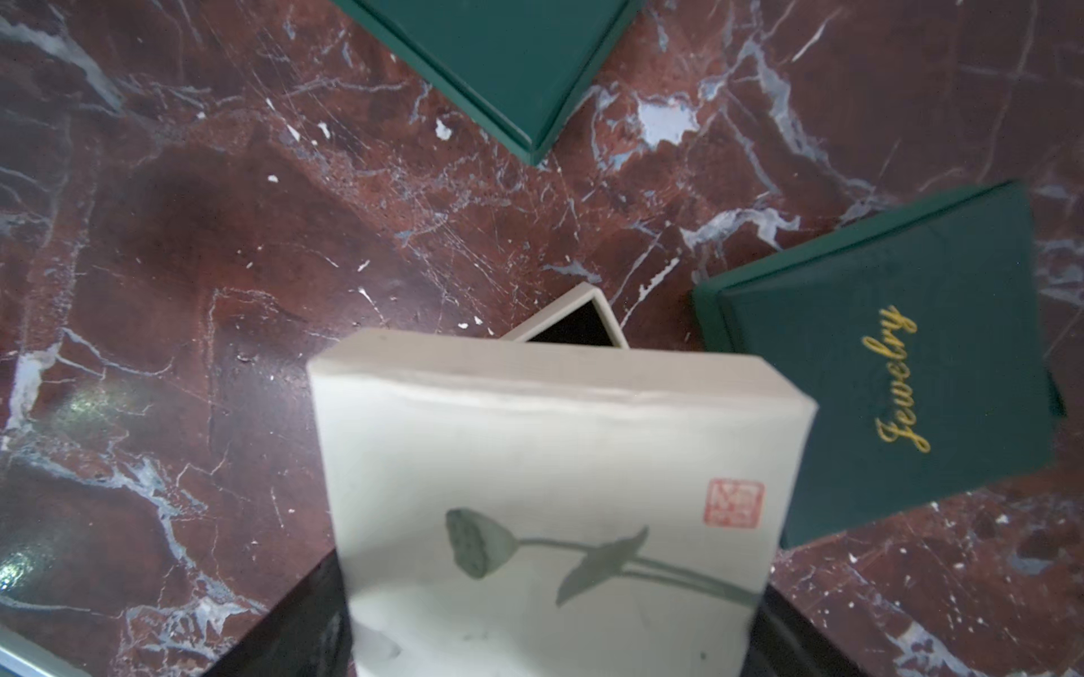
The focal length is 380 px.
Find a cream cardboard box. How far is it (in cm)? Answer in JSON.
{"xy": [559, 489], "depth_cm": 7.0}
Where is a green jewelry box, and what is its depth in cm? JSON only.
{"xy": [890, 313], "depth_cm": 10.8}
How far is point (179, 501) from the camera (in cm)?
16.5
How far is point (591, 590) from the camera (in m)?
0.075
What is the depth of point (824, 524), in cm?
12.2
